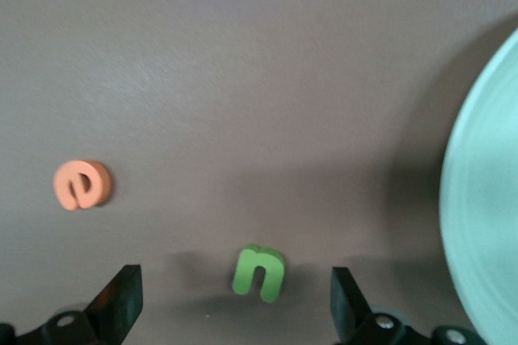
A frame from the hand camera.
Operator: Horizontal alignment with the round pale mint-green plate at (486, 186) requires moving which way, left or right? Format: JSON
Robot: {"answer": "right"}
